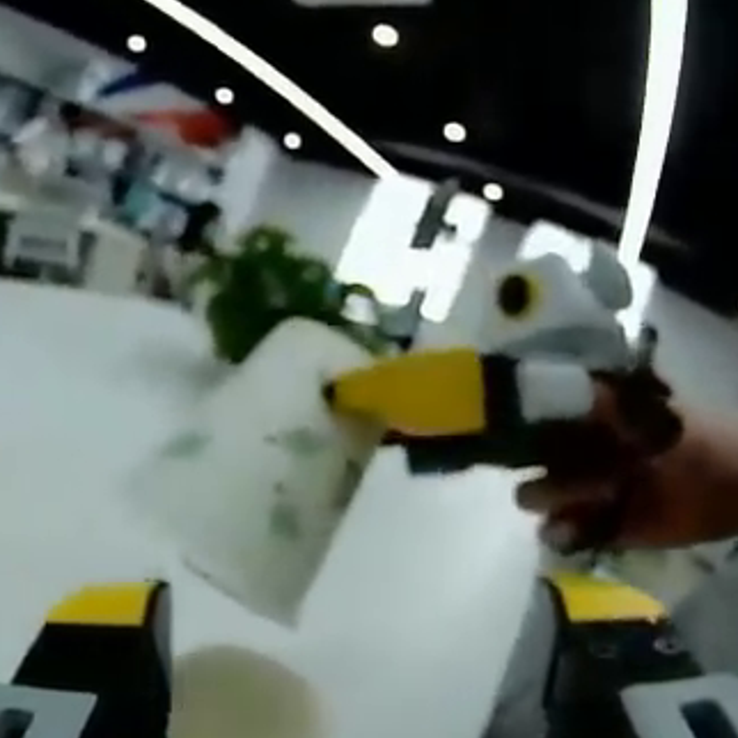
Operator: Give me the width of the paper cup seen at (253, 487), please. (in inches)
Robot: about 2.0 in
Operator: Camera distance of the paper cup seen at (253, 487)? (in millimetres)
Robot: about 127 mm
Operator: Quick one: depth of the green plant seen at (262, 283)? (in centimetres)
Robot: about 76.0 cm
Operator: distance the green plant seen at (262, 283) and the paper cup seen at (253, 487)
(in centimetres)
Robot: about 66.6 cm
